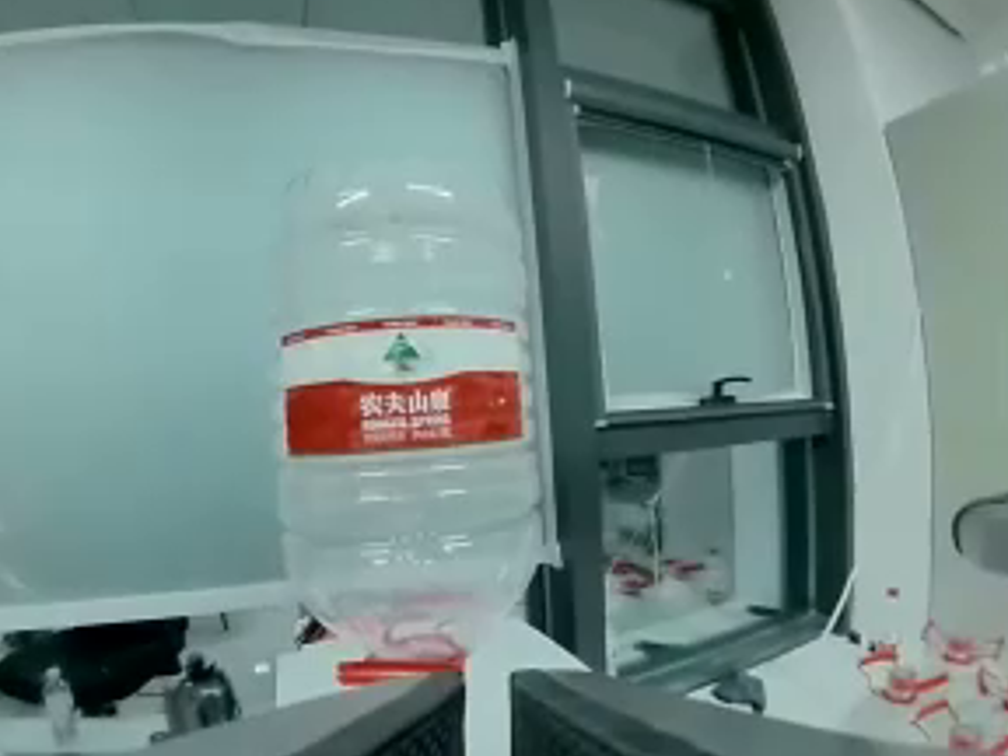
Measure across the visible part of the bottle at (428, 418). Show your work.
Actual size ≈ 19.4 cm
Edge pixels: (285, 418), (530, 418)
Size in pixels = 530 - 285 = 245 px
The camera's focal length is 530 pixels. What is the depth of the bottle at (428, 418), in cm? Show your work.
Distance = focal length * actual size / size in pixels = 530 * 19.4 / 245 = 42.0 cm
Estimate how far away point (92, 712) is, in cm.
111.1
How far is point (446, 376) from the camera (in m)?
0.384
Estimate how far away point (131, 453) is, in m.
0.856
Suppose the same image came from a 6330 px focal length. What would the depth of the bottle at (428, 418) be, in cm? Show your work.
Distance = focal length * actual size / size in pixels = 6330 * 19.4 / 245 = 501.2 cm
